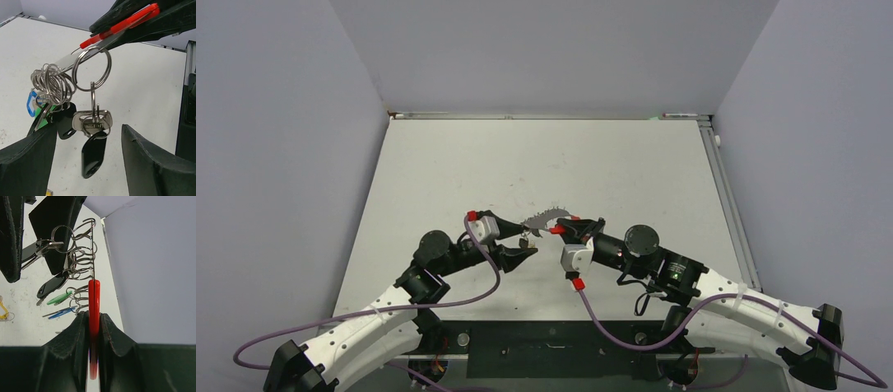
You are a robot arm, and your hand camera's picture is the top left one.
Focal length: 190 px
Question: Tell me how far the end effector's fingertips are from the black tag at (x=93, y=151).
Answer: I'd put it at 0.032 m.

